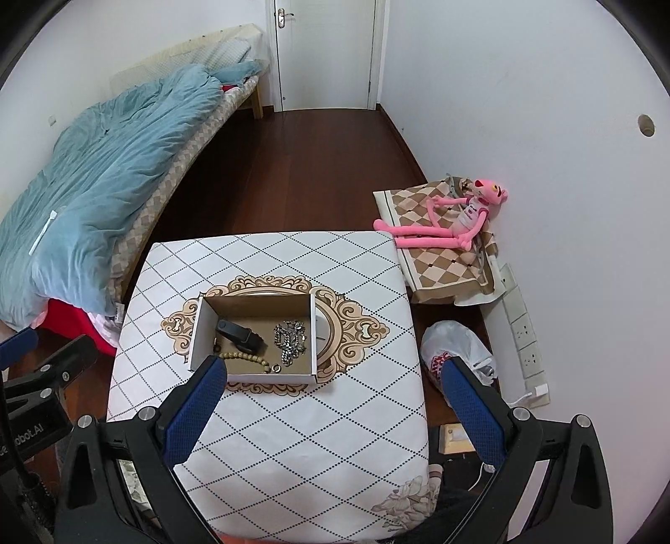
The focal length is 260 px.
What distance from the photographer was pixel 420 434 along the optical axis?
324mm

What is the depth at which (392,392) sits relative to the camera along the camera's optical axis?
36.2 centimetres

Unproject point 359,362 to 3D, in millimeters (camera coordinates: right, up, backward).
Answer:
(42, -121, -389)

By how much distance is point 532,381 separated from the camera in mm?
525

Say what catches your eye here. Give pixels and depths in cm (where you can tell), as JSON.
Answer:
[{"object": "pink plush toy", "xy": [457, 222], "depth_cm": 76.9}, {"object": "open cardboard box", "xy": [197, 335], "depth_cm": 33.8}, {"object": "silver chain", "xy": [290, 337]}, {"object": "black case", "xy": [241, 336], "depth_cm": 35.7}, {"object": "white diamond-pattern cloth", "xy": [293, 440], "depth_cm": 32.2}, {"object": "white plastic bag", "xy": [457, 347], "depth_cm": 70.3}]

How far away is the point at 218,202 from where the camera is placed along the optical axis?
4.088 ft

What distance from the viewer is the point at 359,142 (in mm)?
1613

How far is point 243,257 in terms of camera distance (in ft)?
1.624

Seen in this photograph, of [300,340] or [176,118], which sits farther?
[176,118]

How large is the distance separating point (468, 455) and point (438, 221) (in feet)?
2.678

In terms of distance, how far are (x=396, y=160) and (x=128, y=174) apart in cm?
147.6

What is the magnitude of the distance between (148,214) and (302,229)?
674 millimetres

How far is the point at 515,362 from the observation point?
61.5 cm

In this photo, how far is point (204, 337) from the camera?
1.175 feet

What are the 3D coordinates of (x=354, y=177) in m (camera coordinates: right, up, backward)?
(0.123, 0.609, -1.372)

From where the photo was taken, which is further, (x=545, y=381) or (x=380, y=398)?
(x=545, y=381)

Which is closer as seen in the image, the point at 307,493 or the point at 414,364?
the point at 307,493

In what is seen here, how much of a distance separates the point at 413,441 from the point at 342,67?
8.037ft
